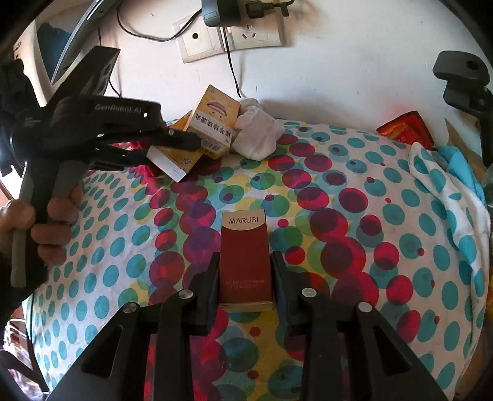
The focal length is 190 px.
Planning a pinch grasp on the dark red box: how wide is it?
a) 2.7 cm b) 1.3 cm
a
Say the depth of the dark red box.
a) 34.5 cm b) 18.6 cm c) 10.0 cm
c
